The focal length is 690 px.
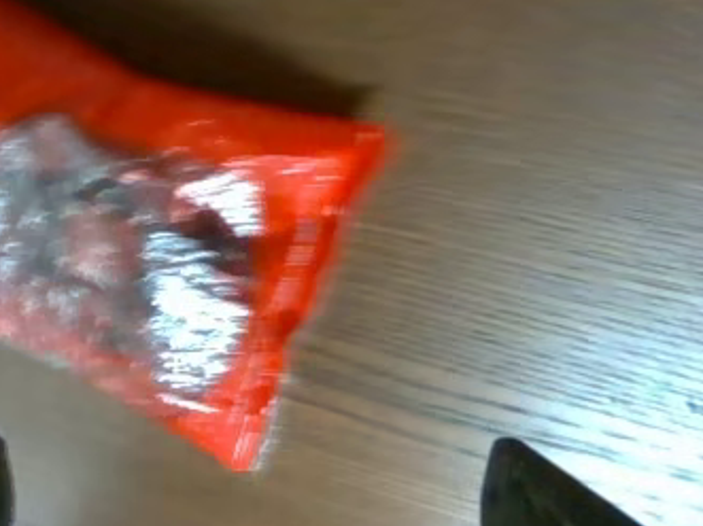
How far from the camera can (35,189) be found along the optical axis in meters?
0.160

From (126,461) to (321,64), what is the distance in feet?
0.553

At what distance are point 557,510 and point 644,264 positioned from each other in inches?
4.64

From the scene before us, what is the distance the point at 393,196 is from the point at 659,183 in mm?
62

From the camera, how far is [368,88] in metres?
0.172

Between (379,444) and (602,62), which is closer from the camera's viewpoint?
(602,62)

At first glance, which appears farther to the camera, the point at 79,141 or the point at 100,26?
the point at 100,26

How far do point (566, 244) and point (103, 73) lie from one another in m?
0.123

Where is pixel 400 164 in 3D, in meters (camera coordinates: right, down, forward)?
(0.012, -0.026, 0.180)

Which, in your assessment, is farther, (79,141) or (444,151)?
(444,151)

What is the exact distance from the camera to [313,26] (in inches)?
6.57

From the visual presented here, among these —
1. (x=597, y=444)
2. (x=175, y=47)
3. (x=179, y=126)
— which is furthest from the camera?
(x=597, y=444)

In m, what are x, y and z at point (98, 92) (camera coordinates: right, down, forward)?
(-0.060, -0.041, 0.155)

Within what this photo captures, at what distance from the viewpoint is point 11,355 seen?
0.239 m

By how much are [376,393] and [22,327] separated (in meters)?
0.106

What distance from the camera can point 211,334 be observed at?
0.172m

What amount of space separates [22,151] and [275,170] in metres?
0.063

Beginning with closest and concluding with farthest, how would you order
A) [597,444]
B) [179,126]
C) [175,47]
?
[179,126] → [175,47] → [597,444]

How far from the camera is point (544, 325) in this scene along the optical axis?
0.196 meters

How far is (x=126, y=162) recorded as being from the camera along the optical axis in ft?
0.508

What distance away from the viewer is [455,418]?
216mm

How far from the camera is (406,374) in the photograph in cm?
21.2

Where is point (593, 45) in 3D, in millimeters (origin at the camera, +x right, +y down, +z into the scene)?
(53, -49, 160)
